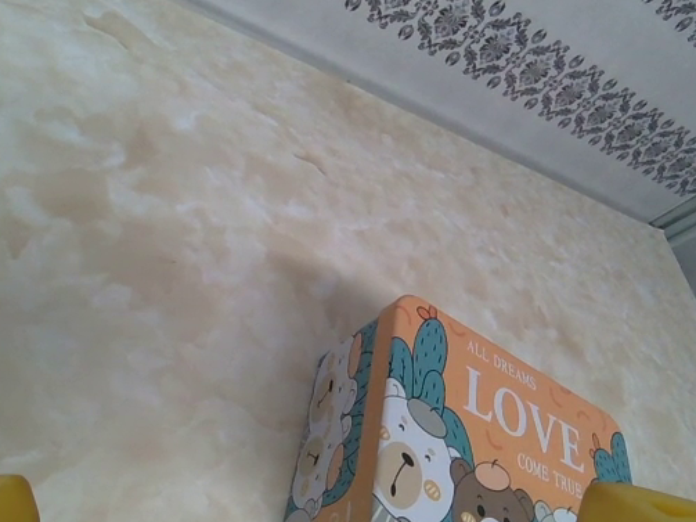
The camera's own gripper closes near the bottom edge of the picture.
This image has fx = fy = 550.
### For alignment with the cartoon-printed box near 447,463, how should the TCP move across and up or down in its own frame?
Right: 6.1 centimetres, then down: 9.0 centimetres

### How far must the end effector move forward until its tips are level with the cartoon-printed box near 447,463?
11.2 centimetres

